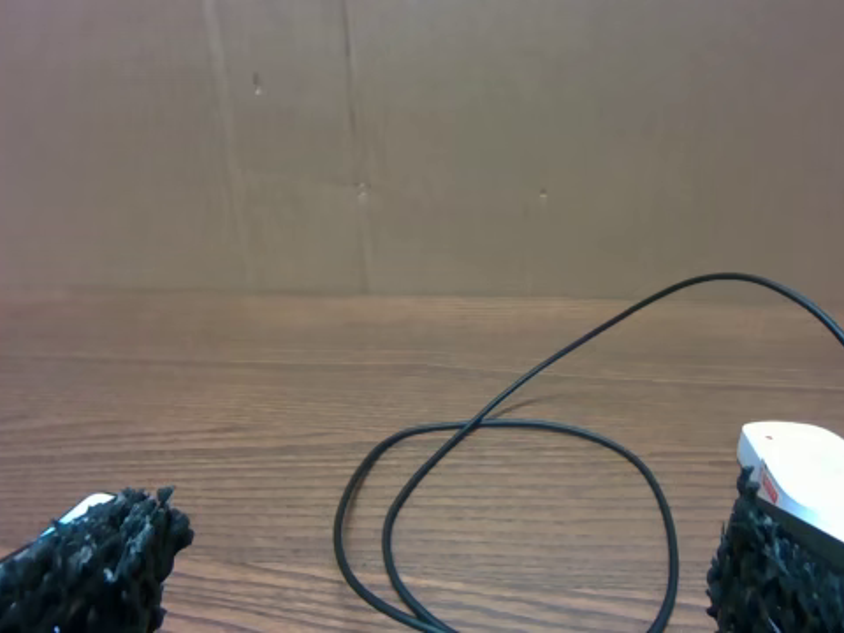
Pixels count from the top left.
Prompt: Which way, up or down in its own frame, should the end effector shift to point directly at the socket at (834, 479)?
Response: It's down in the gripper's frame.

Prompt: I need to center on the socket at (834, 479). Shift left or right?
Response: That's right.

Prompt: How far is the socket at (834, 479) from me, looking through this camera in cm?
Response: Around 28.4 centimeters.

